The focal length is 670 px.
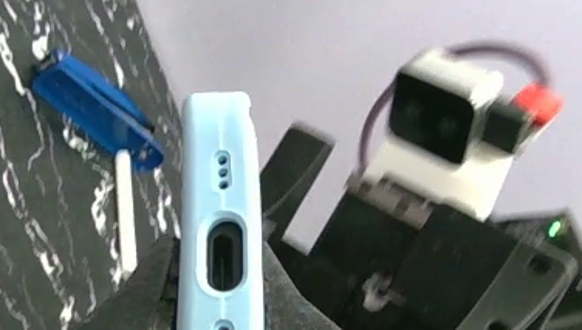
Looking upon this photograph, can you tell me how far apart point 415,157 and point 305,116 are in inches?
18.96

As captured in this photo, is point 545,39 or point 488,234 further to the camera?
point 545,39

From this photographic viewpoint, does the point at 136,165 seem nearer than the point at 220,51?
Yes

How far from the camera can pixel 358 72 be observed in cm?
78.0

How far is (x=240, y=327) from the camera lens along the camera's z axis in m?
0.089

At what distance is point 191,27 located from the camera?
0.830 m

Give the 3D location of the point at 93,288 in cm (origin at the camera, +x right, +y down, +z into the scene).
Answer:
(-15.5, 9.7, 51.1)

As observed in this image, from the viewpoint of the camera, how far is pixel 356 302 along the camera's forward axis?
30.4cm

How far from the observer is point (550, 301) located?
26.3 centimetres

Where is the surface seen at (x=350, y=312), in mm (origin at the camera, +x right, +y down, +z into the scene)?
(26, 66, 302)

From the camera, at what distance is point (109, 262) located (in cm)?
54.6

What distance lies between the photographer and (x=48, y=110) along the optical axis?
21.55 inches

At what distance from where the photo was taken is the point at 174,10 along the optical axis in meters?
0.835

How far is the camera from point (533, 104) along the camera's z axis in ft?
1.015

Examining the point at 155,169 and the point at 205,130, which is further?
the point at 155,169

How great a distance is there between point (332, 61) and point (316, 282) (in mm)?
514

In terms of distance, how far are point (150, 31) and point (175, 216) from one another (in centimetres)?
26.2

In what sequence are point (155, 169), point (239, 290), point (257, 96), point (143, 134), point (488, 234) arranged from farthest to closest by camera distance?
point (257, 96)
point (155, 169)
point (143, 134)
point (488, 234)
point (239, 290)

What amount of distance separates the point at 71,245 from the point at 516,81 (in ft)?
1.604

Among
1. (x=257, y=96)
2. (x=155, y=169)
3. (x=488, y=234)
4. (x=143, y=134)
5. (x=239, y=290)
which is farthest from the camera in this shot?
(x=257, y=96)

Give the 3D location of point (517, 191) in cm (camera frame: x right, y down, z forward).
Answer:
(24.1, 2.9, 74.3)

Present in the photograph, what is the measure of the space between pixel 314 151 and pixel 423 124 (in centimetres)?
5.0

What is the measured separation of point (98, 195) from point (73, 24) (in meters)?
0.187
